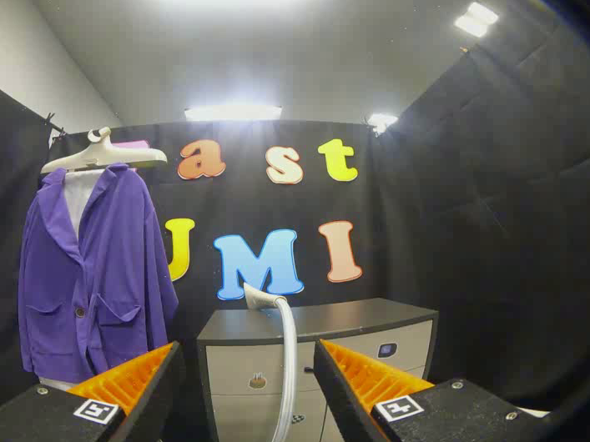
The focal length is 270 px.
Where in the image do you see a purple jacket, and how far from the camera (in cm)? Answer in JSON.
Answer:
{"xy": [91, 277], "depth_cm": 42.1}

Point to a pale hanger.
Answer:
[104,157]

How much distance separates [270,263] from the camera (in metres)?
1.07

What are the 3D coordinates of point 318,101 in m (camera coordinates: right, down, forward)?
(0.345, -1.694, 3.099)

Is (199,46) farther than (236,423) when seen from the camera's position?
Yes

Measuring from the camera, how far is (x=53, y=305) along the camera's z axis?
380mm

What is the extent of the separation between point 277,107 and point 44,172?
10.212ft

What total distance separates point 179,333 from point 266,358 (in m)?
0.65

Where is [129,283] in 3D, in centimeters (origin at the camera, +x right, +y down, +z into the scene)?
(-31.8, 14.2, 45.0)

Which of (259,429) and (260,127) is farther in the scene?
(260,127)

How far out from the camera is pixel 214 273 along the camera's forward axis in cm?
102.7

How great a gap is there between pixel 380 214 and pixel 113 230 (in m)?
1.02

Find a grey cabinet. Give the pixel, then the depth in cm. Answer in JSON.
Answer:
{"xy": [318, 319], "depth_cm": 57.7}

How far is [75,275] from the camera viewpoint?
41.6cm

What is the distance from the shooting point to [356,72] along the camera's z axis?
254.2 centimetres

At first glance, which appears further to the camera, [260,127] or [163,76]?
[163,76]

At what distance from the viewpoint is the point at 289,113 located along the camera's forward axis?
334.4 cm

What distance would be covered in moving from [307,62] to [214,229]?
2358 mm

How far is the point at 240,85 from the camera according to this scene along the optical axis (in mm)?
2711

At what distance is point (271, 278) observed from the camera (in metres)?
1.05
